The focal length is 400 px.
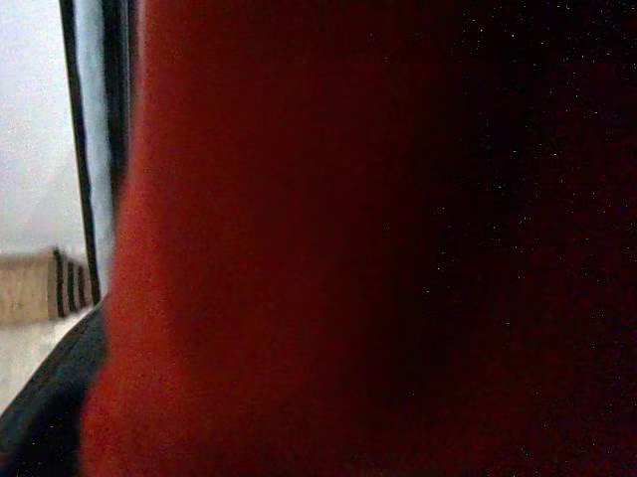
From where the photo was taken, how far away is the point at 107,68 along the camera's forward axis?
205mm

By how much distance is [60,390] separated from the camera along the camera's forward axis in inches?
2.41

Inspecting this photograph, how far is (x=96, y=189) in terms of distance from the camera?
23.5 centimetres
